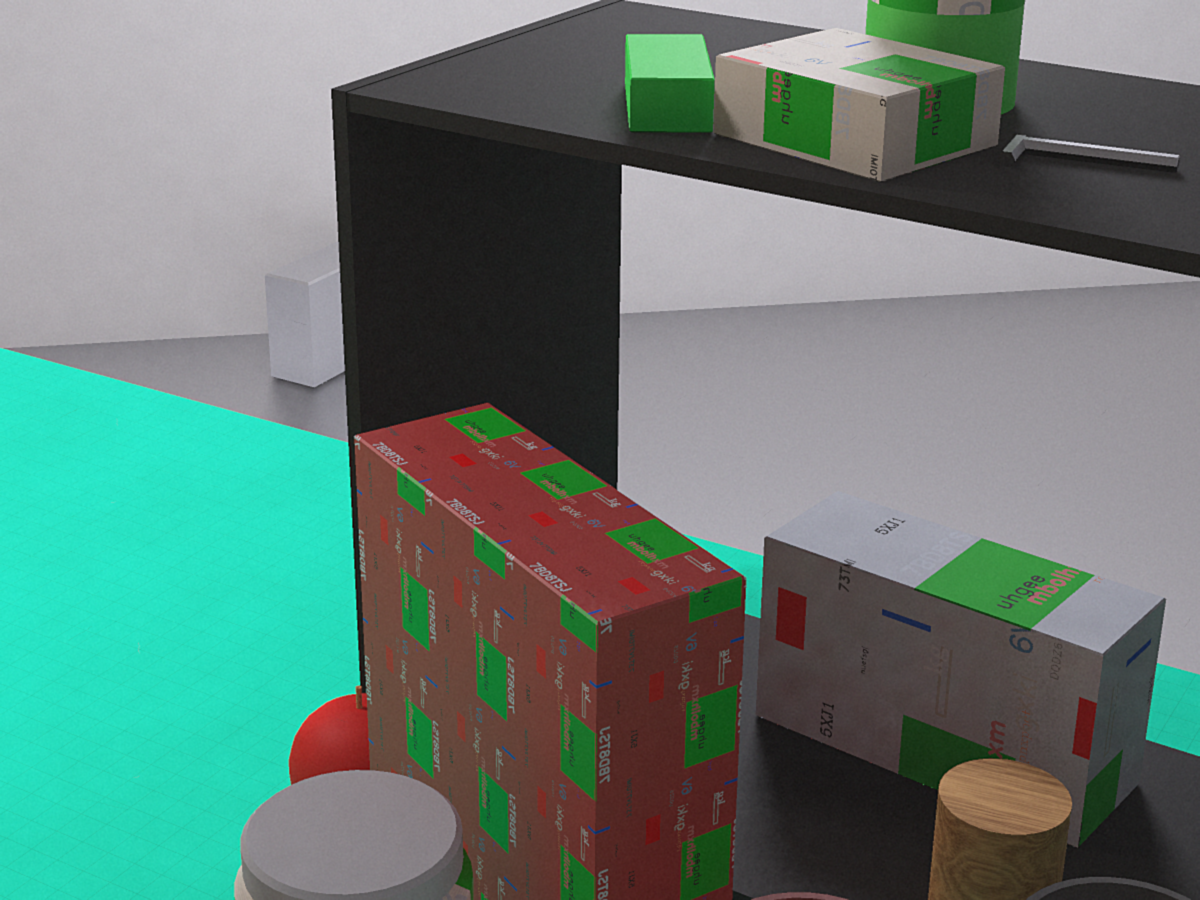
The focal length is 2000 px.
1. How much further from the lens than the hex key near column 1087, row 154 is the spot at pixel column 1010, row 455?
About 263.8 centimeters
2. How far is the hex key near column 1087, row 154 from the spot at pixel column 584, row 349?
About 34.0 centimeters
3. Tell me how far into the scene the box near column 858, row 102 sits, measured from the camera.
About 68.3 centimeters
